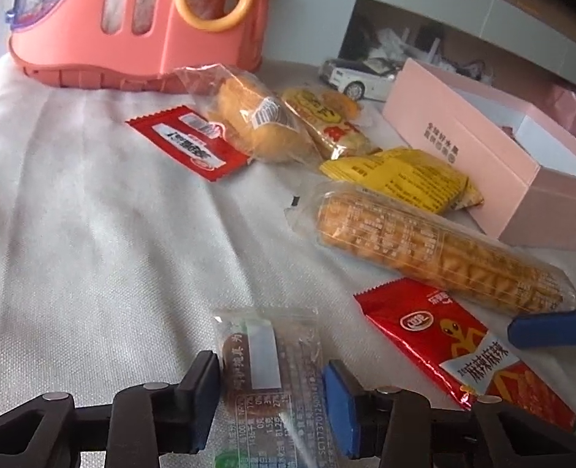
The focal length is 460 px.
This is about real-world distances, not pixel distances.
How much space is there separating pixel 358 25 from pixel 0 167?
1.695 meters

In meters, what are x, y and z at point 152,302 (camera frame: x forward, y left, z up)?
(0.179, 0.055, -0.028)

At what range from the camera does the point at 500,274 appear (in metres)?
0.228

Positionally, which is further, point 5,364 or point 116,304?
point 116,304

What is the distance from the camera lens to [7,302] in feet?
0.514

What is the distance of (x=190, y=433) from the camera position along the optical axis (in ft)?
0.317

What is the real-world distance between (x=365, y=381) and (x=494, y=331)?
0.095 meters

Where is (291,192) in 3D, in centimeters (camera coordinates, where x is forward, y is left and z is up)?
(27.7, -0.2, 2.5)

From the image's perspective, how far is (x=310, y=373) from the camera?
14.6 centimetres

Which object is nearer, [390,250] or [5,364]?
[5,364]

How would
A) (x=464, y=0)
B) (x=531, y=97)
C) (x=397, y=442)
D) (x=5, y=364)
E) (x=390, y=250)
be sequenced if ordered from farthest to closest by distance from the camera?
(x=531, y=97) > (x=464, y=0) > (x=390, y=250) > (x=5, y=364) > (x=397, y=442)

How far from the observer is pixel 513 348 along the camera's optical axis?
0.219m

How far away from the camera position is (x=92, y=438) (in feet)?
0.281

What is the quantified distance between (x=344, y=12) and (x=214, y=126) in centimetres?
131.4

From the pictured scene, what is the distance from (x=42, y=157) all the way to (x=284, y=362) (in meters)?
0.188

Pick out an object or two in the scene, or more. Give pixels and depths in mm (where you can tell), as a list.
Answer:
- white cloth (51, 235): 193 mm
- toy car (352, 79): 446 mm
- clear snack packet (272, 394)

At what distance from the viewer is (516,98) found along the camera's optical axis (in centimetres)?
47.0

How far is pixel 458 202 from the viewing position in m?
0.300
